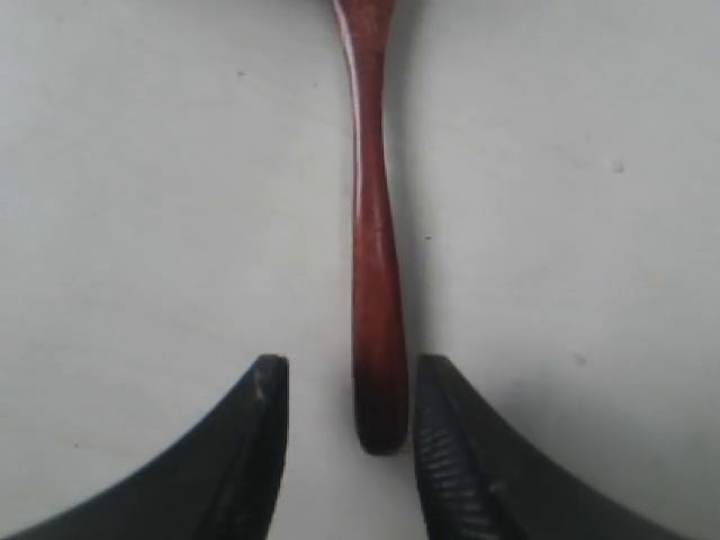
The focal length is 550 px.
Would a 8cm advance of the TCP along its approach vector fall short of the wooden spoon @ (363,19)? no
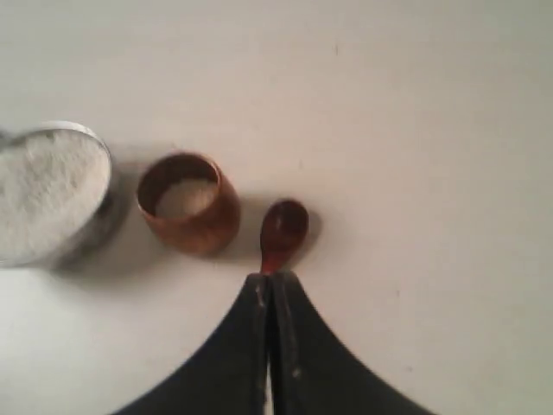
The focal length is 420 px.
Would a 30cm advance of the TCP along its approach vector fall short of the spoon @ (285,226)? no
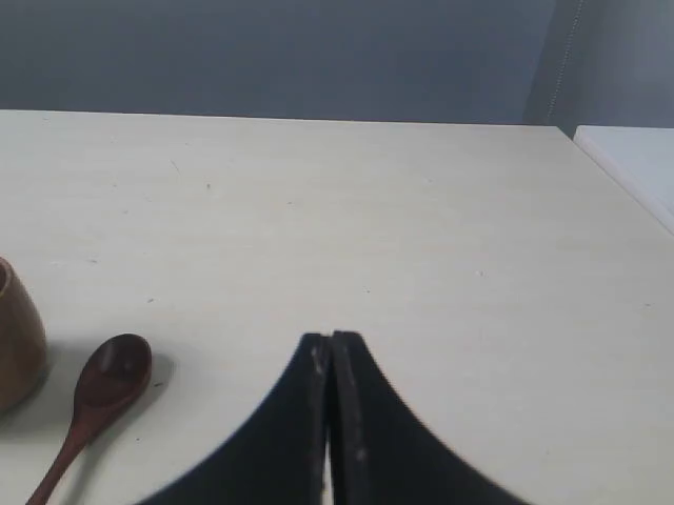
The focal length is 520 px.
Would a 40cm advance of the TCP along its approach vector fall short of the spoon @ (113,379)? no
